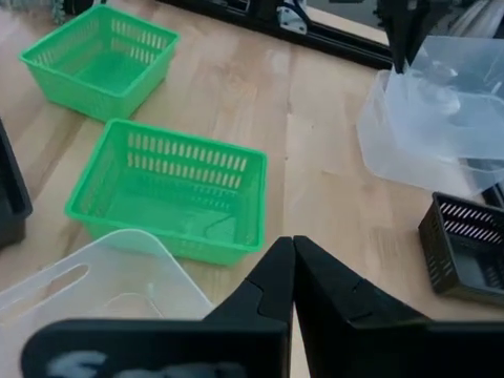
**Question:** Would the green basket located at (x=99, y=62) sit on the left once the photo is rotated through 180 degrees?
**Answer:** No.

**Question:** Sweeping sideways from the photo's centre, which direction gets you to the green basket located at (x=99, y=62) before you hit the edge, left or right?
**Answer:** Left.

